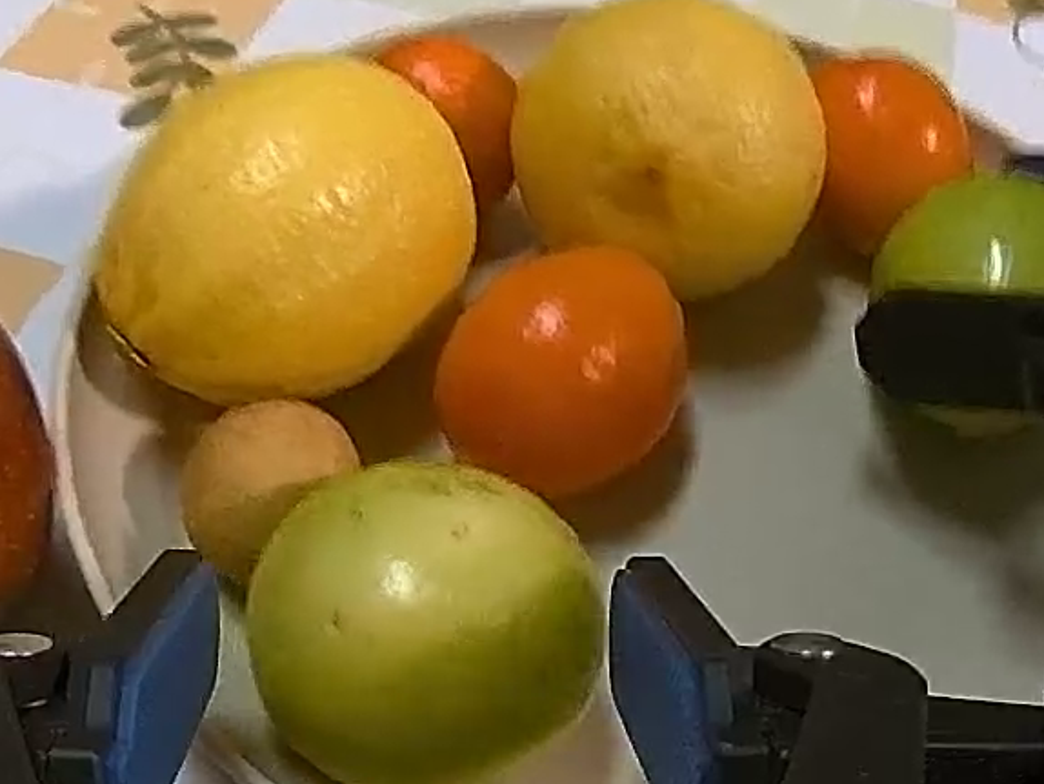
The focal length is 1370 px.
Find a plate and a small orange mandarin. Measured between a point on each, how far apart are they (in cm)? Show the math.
Plate: pixel (993, 564), depth ≈ 21.4 cm
Small orange mandarin: pixel (559, 377), depth ≈ 20.3 cm
Gap in the image plane ≈ 8.5 cm
Depth gap = 21.4 - 20.3 = 1.1 cm
Distance = √(gap in the image plane² + depth gap²) = √(8.5² + 1.1²) = 8.6 cm
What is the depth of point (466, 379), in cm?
20.6
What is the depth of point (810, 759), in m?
0.085
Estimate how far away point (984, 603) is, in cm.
20.9
